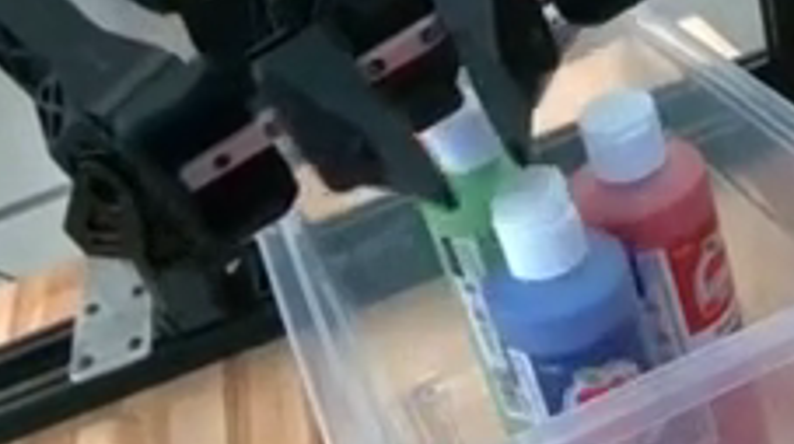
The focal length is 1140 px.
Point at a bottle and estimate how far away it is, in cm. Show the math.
Location: (564, 291)
Endpoints: (491, 309), (627, 264)
Apparent size = √((627 − 491)² + (309 − 264)²) = 143 px
True size ≈ 4.6 cm
Distance = focal length × true size / apparent size = 1140 × 4.6 / 143 = 36.7 cm
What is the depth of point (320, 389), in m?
0.352
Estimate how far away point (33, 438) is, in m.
0.643
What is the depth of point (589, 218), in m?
0.394
